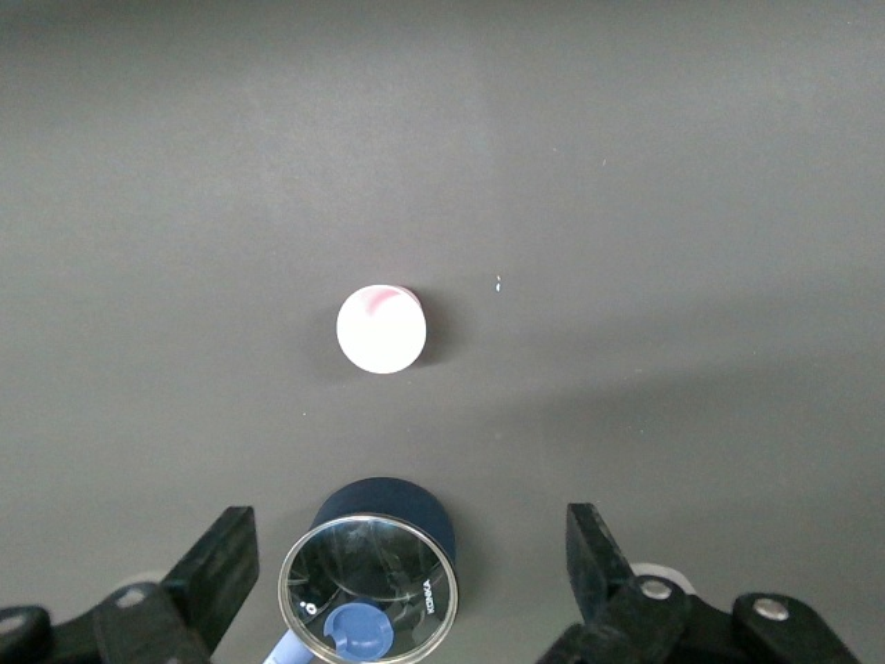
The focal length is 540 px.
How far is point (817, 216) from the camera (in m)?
0.495
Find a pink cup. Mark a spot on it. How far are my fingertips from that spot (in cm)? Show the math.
Where the fingertips would meet: pixel (413, 540), depth ≈ 16.4 cm
Pink cup: pixel (380, 329), depth ≈ 46.8 cm
Forward = object depth - fingertip depth = 46.8 - 16.4 = 30.4 cm
Right of the fingertips ≈ -4.7 cm
Down from the fingertips ≈ -6.9 cm
Total distance = sqrt(forward^2 + right^2 + down^2) = sqrt(30.4^2 + (-4.7)^2 + (-6.9)^2) = 31.5 cm
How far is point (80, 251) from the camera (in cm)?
53.0
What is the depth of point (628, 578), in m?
0.114
